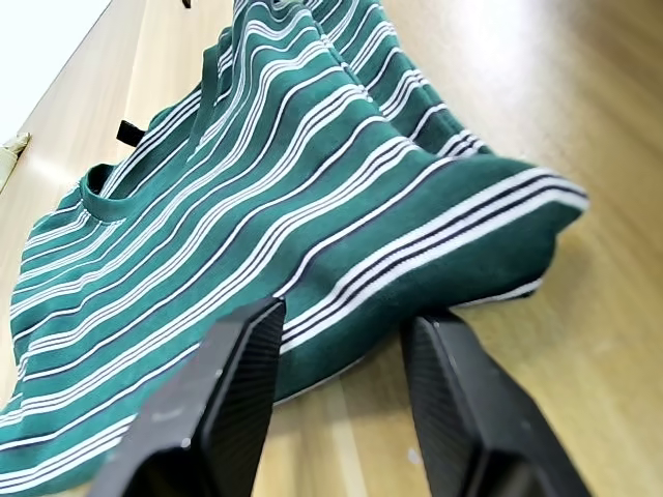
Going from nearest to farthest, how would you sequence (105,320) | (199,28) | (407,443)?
(407,443) → (105,320) → (199,28)

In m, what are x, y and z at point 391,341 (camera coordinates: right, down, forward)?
(0.018, 0.024, 0.103)

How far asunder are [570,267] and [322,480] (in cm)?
9.6

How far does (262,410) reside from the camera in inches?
3.11

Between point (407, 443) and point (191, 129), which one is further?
point (191, 129)

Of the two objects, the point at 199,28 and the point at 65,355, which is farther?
the point at 199,28

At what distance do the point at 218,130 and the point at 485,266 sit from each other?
173mm

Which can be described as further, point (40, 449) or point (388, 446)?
point (40, 449)

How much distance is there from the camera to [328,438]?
0.334ft

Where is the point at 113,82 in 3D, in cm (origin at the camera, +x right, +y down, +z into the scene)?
(-26.9, -22.5, 37.9)

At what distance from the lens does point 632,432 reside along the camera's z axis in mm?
70

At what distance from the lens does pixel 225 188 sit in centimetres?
15.6

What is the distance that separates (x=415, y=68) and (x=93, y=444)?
20.5 centimetres

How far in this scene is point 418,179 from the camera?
9.3 centimetres

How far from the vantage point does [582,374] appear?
0.077 m

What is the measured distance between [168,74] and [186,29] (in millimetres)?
63

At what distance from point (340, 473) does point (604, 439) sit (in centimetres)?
6.9

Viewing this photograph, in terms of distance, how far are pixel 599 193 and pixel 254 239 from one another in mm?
115

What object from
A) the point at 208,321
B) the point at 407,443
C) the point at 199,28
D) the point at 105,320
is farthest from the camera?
the point at 199,28

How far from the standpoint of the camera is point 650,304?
7.5 centimetres

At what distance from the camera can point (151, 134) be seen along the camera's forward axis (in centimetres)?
22.1

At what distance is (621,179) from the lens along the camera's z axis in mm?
86

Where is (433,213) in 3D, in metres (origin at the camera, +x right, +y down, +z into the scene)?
(0.026, -0.014, 0.084)
